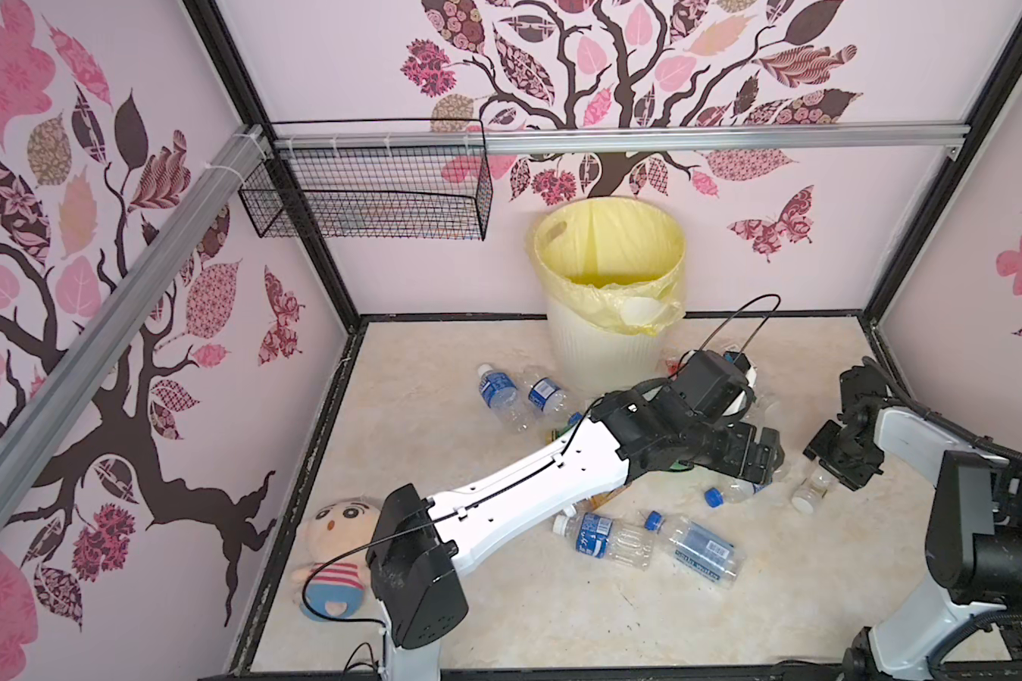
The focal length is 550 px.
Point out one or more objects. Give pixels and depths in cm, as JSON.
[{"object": "black wire basket", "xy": [326, 178], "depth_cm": 96.0}]
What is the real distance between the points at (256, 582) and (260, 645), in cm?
13.5
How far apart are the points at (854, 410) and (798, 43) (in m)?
0.57
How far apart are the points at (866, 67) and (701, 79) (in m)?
0.27
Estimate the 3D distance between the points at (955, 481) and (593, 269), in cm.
76.5
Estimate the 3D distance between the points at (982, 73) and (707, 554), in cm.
88.9
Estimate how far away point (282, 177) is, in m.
0.96
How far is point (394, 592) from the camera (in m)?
0.47
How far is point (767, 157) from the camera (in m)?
1.01
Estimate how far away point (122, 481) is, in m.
0.66
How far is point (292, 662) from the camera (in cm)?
79.5
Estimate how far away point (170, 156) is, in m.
0.73
